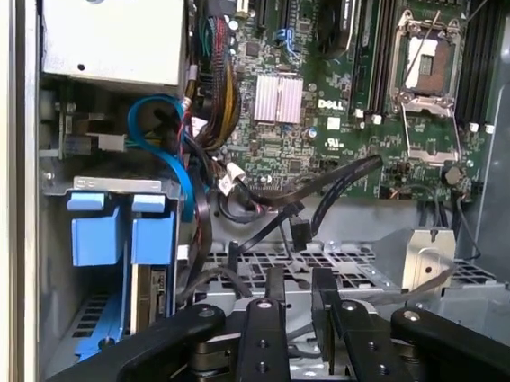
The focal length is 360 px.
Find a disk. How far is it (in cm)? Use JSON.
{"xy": [115, 238], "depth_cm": 19.2}
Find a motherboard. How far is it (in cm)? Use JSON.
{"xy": [339, 122], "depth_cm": 35.4}
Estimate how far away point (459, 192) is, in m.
0.399
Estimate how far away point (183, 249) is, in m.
0.256
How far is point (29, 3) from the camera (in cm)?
15.4
